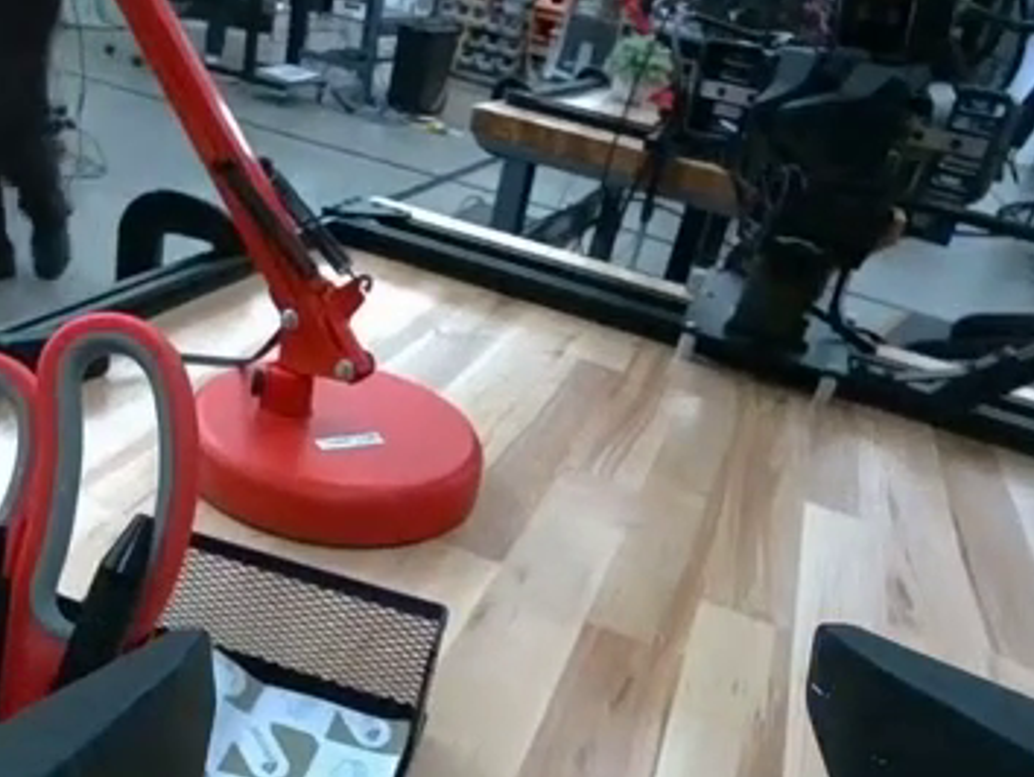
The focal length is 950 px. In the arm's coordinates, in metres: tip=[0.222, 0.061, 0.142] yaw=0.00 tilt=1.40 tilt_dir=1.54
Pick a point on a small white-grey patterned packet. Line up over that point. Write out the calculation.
Small white-grey patterned packet: pixel (287, 763)
Going straight down, the gripper lands: below the image
Error right in the image ≈ -0.032 m
Error up in the image ≈ 0.129 m
Image right, in the arm's axes = (cos(yaw), sin(yaw)) = (cos(0.00), sin(0.00)) = (1.000, 0.000)
Image up, in the arm's axes = (-sin(yaw), cos(yaw)) = (0.000, 1.000)
Move = error right × image right + error up × image up = -0.032 × (1.000, 0.000) + 0.129 × (0.000, 1.000) = (-0.032, 0.129) m
New position = tip + move = (0.222, 0.061) + (-0.032, 0.129) = (0.190, 0.190) m
Length of the move = √((-0.032)² + 0.129²) = 0.133 m
Lined up to begin with (within 0.02 m)? 0.133 ≥ 0.02, so no
